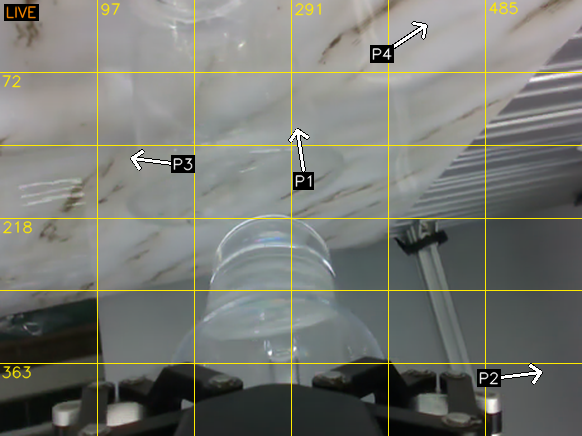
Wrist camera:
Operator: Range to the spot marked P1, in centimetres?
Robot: 39.4 centimetres
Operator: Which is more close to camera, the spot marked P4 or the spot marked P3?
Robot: the spot marked P4
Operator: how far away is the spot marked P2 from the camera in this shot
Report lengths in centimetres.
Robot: 92.3 centimetres
